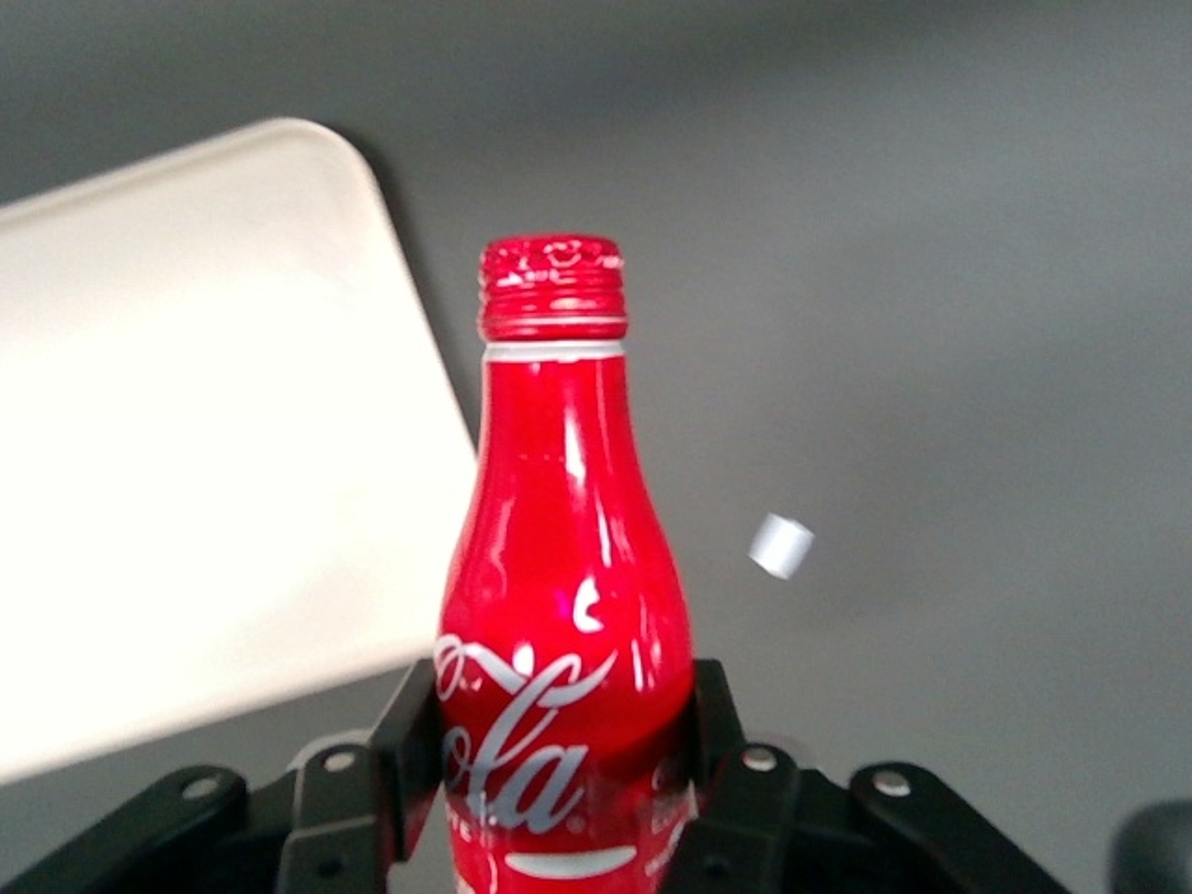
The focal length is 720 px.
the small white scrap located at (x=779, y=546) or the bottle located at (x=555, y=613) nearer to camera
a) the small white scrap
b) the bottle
b
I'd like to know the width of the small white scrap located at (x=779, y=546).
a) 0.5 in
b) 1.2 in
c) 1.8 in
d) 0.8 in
b
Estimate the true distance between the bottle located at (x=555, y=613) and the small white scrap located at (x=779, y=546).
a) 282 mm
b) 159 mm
a
